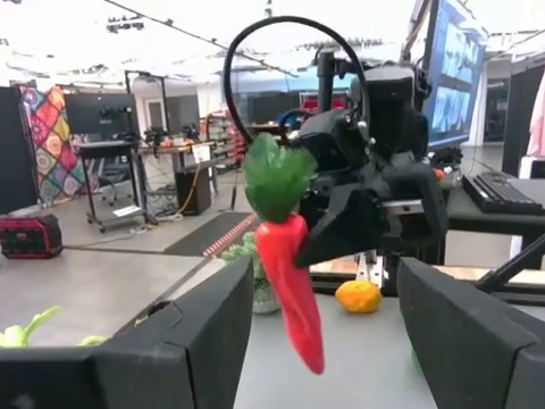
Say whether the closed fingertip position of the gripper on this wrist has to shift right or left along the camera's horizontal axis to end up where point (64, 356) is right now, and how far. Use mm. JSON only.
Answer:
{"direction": "left", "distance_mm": 37}

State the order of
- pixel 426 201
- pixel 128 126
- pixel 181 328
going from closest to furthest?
pixel 181 328, pixel 426 201, pixel 128 126

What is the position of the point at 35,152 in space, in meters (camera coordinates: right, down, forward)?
(-2.848, -0.622, 4.584)

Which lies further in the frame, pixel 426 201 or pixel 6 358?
pixel 426 201

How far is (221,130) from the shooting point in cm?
541.8

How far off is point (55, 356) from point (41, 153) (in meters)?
5.421

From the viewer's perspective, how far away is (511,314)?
6.7 cm

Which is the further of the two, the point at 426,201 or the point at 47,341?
the point at 47,341

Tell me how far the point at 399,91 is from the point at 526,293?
52.9 centimetres

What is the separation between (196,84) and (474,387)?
17.917ft

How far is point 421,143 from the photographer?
1.269ft

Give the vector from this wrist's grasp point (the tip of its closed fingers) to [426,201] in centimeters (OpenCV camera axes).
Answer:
(9.6, -2.2, 15.3)

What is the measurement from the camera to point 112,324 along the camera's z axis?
86.68 inches

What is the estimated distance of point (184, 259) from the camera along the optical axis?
3.062 m

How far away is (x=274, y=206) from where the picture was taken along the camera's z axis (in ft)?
0.821

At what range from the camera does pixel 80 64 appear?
478.8 centimetres

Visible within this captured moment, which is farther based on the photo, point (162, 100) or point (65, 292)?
point (162, 100)

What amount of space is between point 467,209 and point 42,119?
16.397 feet

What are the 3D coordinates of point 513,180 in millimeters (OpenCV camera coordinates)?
(860, -87, 1255)

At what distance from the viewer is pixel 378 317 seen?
615mm

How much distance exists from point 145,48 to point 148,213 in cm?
225.9

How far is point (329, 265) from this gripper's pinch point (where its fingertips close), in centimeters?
73.2

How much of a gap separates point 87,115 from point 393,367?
3.962 m

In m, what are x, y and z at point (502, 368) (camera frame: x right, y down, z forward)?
(0.039, 0.028, 0.059)

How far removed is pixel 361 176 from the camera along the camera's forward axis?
1.019ft

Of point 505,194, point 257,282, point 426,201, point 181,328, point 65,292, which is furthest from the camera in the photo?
point 65,292

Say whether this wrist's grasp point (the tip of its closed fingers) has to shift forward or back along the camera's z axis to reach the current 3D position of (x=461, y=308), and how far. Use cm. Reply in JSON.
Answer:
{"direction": "back", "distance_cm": 3.8}
